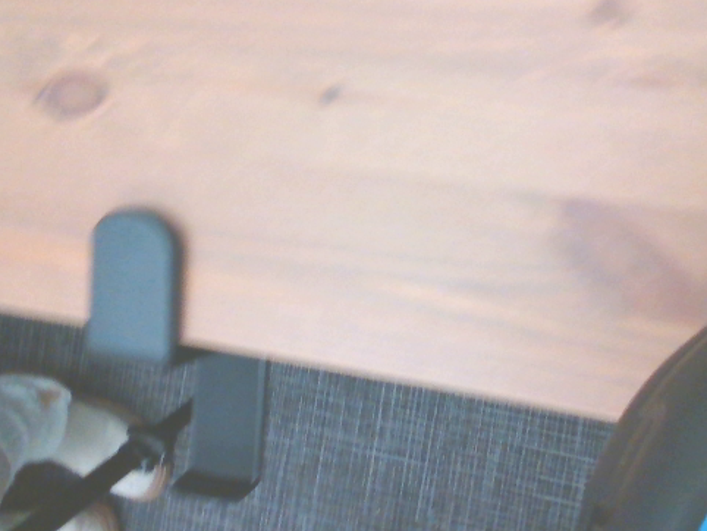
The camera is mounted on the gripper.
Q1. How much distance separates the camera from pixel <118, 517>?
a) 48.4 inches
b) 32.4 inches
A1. a) 48.4 inches

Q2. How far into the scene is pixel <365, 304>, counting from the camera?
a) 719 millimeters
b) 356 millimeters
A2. b) 356 millimeters

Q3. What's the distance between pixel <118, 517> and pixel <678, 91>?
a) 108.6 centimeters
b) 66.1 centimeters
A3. a) 108.6 centimeters

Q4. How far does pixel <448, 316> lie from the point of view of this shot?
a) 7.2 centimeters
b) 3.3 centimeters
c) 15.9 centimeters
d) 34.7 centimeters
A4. d) 34.7 centimeters

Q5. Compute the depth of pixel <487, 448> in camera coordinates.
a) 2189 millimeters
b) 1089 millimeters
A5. b) 1089 millimeters

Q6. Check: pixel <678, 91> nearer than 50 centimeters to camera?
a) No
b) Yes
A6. b) Yes

